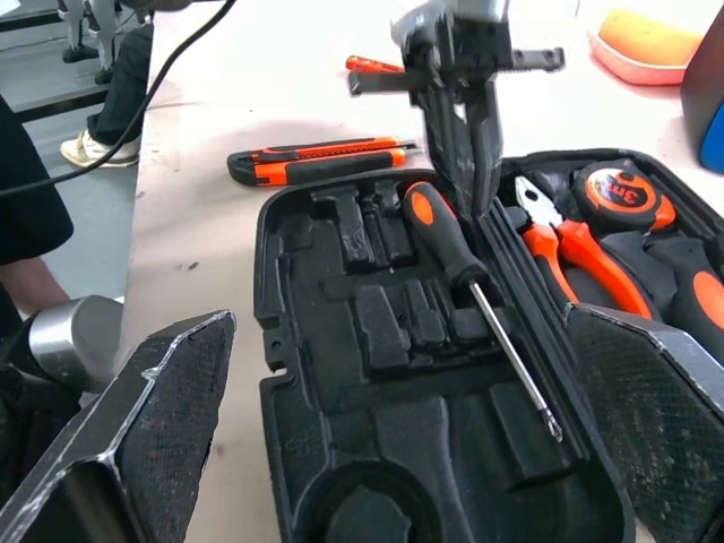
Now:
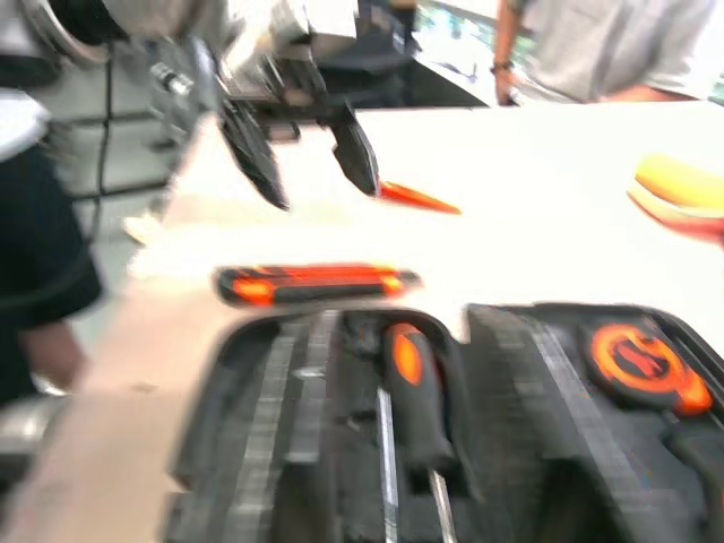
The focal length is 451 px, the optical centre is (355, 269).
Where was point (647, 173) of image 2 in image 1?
[610, 30]
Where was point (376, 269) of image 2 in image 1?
[377, 141]
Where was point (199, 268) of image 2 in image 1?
[202, 160]
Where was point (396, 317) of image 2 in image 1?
[411, 177]
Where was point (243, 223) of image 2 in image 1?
[234, 112]
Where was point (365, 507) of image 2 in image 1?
[421, 323]
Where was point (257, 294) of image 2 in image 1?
[273, 173]
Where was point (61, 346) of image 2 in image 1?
[32, 276]
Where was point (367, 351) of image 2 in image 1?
[389, 207]
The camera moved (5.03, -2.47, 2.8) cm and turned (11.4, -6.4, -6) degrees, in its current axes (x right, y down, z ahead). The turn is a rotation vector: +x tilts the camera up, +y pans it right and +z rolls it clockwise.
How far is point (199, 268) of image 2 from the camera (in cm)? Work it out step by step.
Match in image 1: (202, 160)
Lens distortion: small
Without the rotation = (202, 160) rotated by (-11.4, 6.4, 6) degrees = (267, 242)
Parallax in x = 267 − 199 = 68 px
Pixels from centre = 267 − 355 = -88 px
Depth = (focal length × move right − pixels from centre × move ahead) / parallax = (451 × 5.03 − (-88) × 2.8) / 68 = (2268.53 − (-246.4)) / 68 = 2514.93 / 68 = 37.0 cm
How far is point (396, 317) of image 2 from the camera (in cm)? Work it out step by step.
Match in image 1: (411, 177)
Lens distortion: small
Without the rotation = (411, 177) rotated by (-11.4, 6.4, 6) degrees = (466, 276)
Parallax in x = 466 − 396 = 70 px
Pixels from centre = 466 − 355 = 111 px
Depth = (focal length × move right − pixels from centre × move ahead) / parallax = (451 × 5.03 − 111 × 2.8) / 70 = (2268.53 − 310.8) / 70 = 1957.73 / 70 = 28.0 cm
